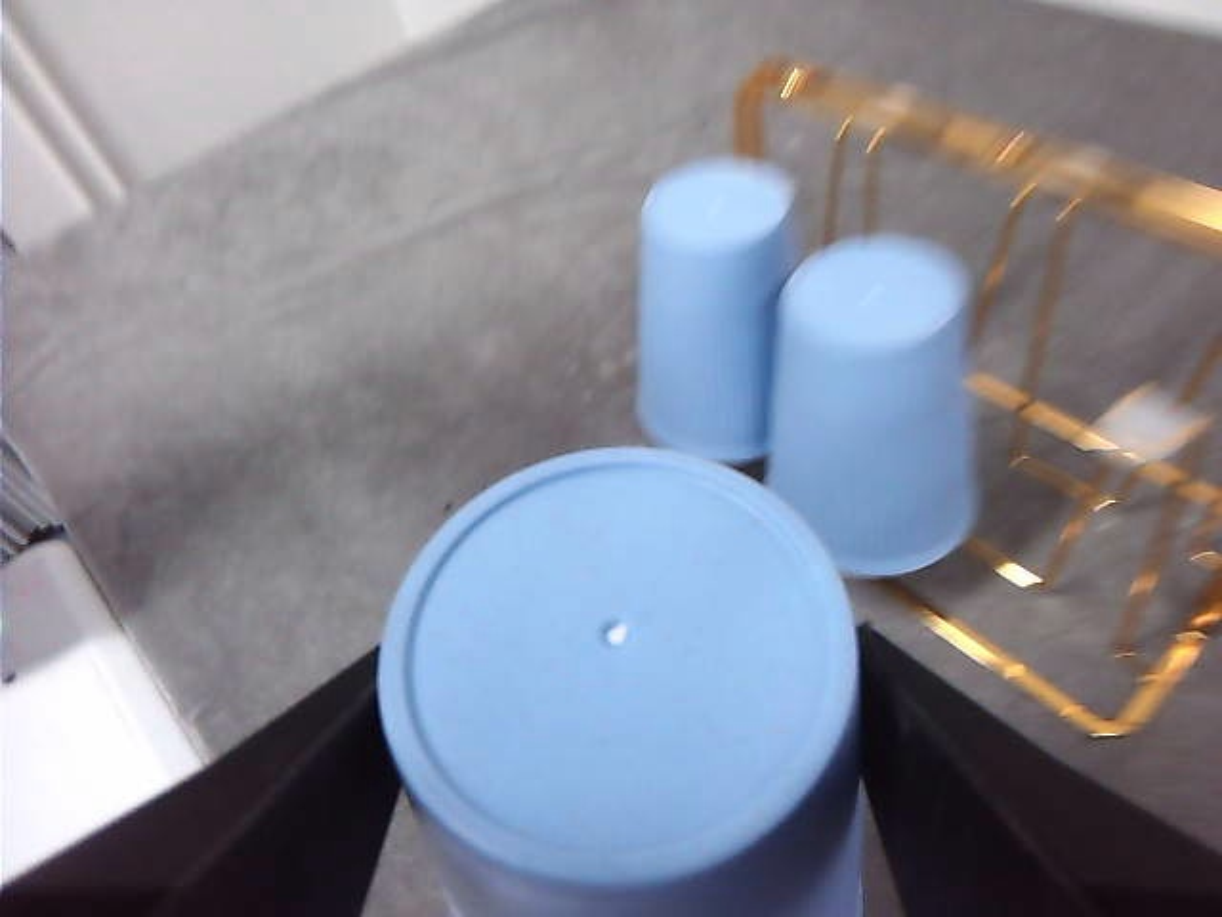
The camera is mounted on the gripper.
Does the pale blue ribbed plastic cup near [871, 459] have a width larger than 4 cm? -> Yes
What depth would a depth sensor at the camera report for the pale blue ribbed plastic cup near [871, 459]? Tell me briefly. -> 29.2 cm or so.
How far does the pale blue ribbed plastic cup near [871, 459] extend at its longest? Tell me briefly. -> Best guess, 12.4 cm.
